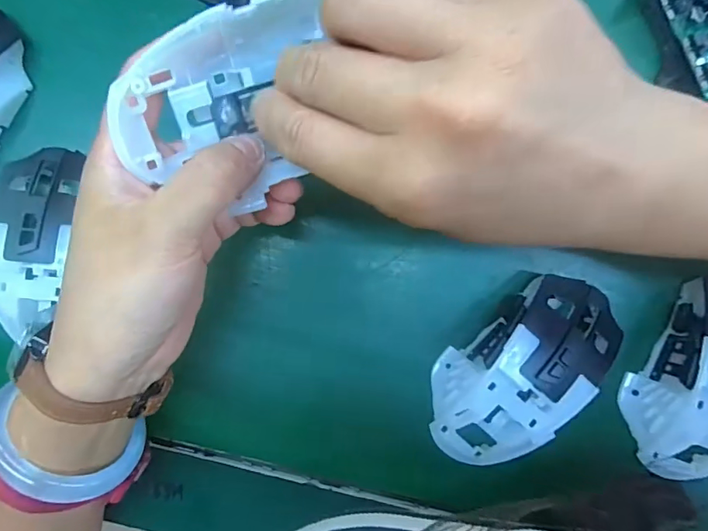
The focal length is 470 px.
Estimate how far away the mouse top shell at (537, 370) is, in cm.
25.4
